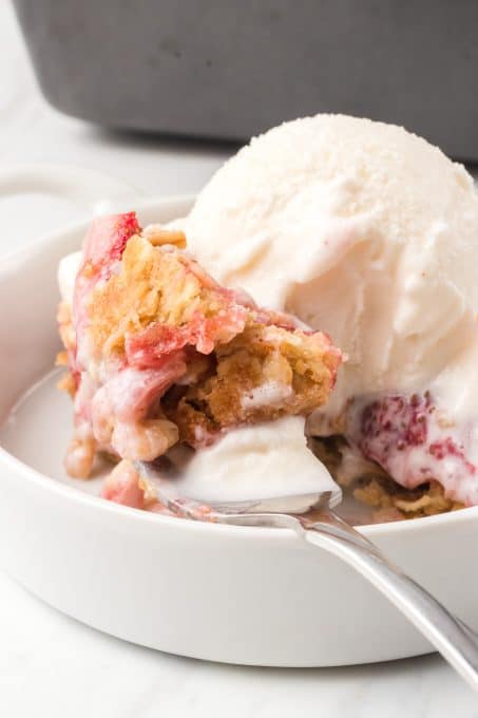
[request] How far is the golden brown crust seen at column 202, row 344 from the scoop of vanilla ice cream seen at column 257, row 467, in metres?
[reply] Close to 0.028 m.
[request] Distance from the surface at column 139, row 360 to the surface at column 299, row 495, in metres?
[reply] Close to 0.043 m.
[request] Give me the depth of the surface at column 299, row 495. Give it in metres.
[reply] Estimated at 0.373 m.
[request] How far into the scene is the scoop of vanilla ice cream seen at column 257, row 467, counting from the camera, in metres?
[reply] Estimated at 0.376 m.
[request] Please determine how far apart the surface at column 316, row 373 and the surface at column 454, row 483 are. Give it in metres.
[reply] Straight line: 0.049 m.
